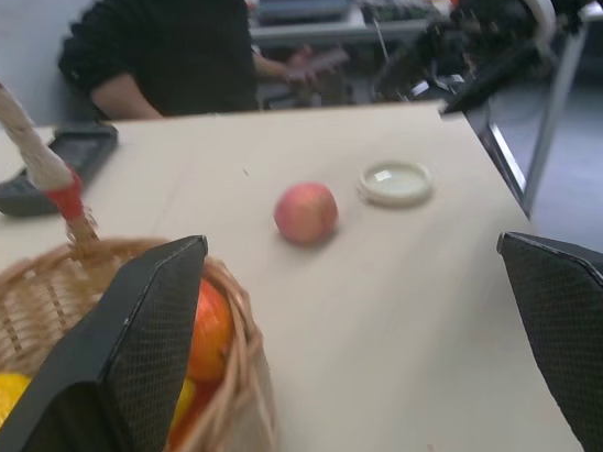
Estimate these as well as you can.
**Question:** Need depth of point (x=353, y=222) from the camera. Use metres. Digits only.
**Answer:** 0.480

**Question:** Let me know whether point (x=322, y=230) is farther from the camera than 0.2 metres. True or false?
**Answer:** true

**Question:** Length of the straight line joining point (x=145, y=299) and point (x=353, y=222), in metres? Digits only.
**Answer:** 0.420

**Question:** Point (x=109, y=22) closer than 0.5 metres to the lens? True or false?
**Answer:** false

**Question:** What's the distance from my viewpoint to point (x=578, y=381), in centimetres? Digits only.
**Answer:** 7.6

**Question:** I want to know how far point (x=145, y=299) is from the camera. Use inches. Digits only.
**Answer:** 2.7

